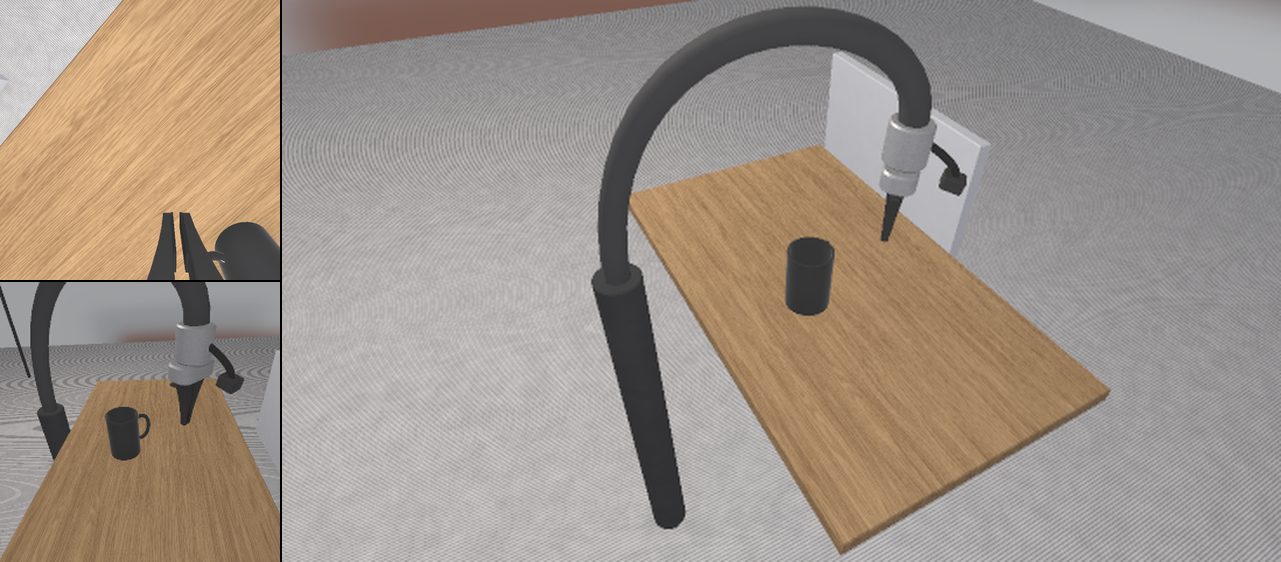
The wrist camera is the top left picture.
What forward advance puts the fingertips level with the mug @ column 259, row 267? 1.2 inches
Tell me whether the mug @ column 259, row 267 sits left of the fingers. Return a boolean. False
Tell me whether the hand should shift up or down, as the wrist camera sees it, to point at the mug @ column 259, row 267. Down
